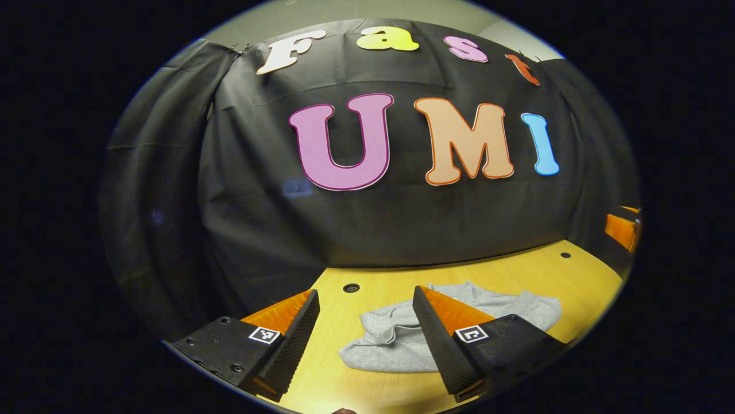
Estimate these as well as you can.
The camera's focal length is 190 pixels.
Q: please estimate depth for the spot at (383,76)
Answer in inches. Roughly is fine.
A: 17 inches
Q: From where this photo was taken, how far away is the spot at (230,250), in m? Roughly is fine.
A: 0.52 meters
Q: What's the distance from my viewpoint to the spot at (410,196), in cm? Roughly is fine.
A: 50 centimeters
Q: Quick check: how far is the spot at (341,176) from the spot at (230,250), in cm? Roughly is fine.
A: 50 centimeters
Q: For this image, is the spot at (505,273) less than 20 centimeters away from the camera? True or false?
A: false
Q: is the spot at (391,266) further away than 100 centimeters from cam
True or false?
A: false
